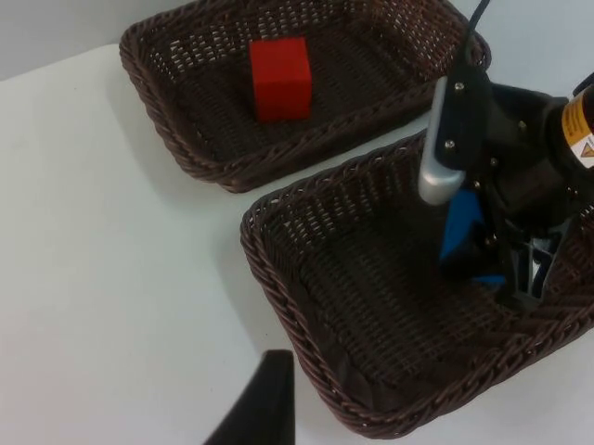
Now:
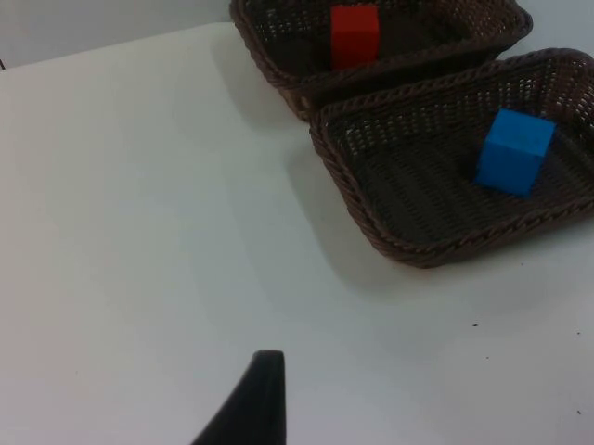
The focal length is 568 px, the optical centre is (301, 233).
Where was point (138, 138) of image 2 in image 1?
[27, 235]
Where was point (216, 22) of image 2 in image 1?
[107, 44]
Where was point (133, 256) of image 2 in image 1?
[40, 419]
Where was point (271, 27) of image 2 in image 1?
[177, 62]
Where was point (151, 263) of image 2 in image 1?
[64, 427]
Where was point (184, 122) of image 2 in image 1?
[82, 205]
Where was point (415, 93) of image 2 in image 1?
[362, 171]
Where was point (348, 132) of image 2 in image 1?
[287, 224]
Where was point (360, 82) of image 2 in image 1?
[295, 157]
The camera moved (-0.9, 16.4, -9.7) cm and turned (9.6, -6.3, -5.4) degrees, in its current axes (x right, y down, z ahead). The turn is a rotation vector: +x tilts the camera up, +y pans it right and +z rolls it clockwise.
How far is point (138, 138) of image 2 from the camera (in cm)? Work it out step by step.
Same point in image 1: (27, 235)
Lens distortion: small
Corrected for the turn = (27, 235) rotated by (-9.6, 6.3, 5.4) degrees = (95, 307)
Parallax in y = 307 - 138 = 169 px
Pixels from centre = 307 - 233 = 74 px
Depth = (focal length * move down - pixels from centre * move ahead) / parallax = (568 * 16.4 - 74 * (-9.7)) / 169 = (9315.2 - (-717.8)) / 169 = 10033 / 169 = 59.4 cm
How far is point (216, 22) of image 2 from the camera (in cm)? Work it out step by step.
Same point in image 1: (107, 44)
Lens distortion: small
Corrected for the turn = (107, 44) rotated by (-9.6, 6.3, 5.4) degrees = (194, 136)
Parallax in y = 136 - 22 = 114 px
Pixels from centre = 136 - 233 = -97 px
Depth = (focal length * move down - pixels from centre * move ahead) / parallax = (568 * 16.4 - (-97) * (-9.7)) / 114 = (9315.2 - 940.9) / 114 = 8374.3 / 114 = 73.5 cm
